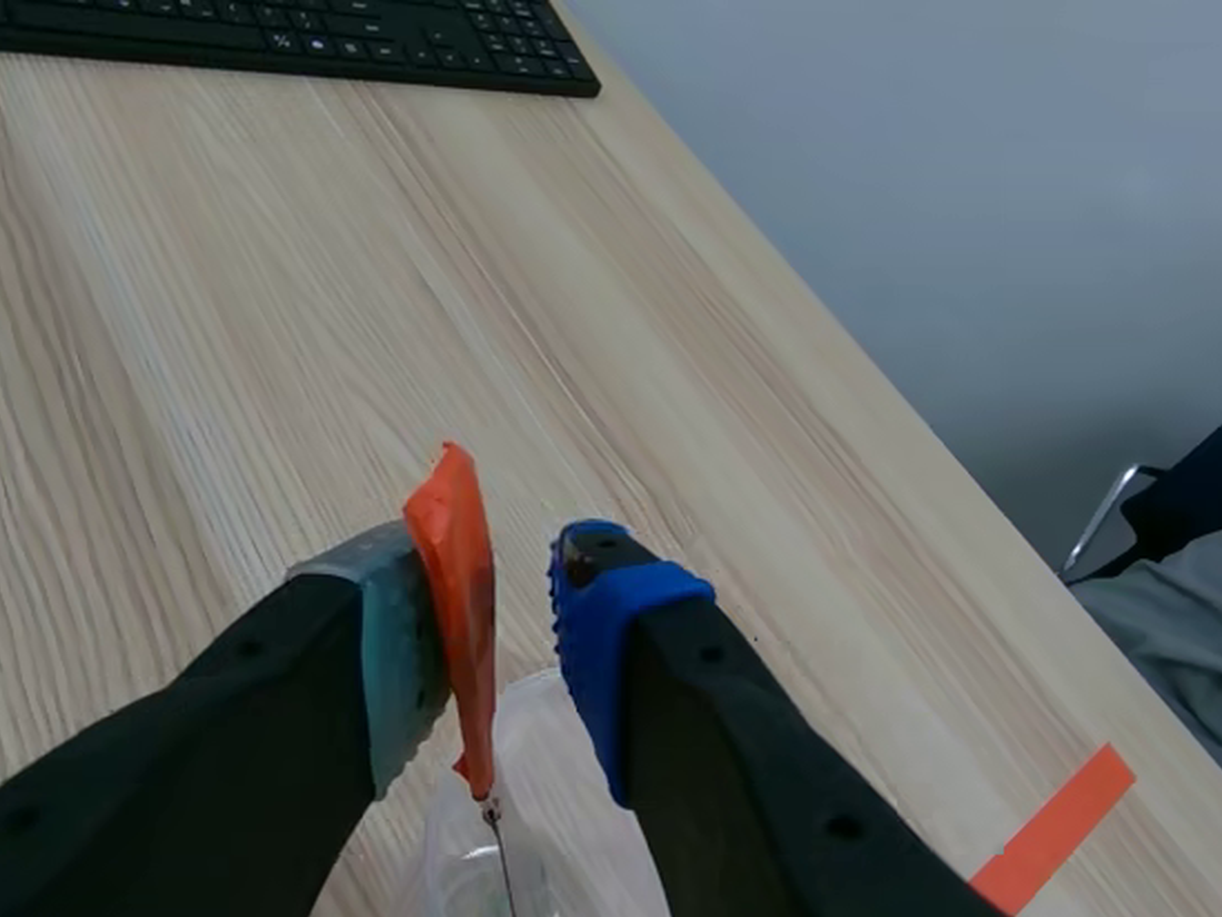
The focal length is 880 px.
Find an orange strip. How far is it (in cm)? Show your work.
Position in the image: (1009, 880)
Opposite edges: (1037, 811), (1075, 849)
Apparent size = sqrt((1075 - 1037)^2 + (849 - 811)^2) = 54 px
Actual size: about 2.2 cm
Depth = focal length * actual size / apparent size = 880 * 2.2 / 54 = 35.9 cm
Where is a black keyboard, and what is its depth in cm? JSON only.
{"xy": [510, 45], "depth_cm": 53.4}
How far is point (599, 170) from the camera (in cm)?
51.7
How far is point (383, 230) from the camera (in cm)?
40.9
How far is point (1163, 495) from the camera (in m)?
0.775
